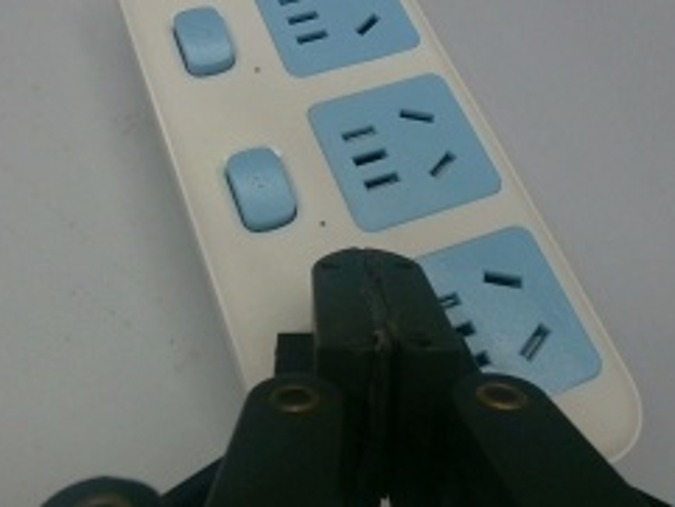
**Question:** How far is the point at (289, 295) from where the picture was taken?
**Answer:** That's 11.9 cm.

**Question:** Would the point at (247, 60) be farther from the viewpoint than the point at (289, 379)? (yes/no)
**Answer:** Yes

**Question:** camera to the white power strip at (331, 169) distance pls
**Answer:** The depth is 13.1 cm.

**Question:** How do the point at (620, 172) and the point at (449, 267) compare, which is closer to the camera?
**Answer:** Going with the point at (449, 267).

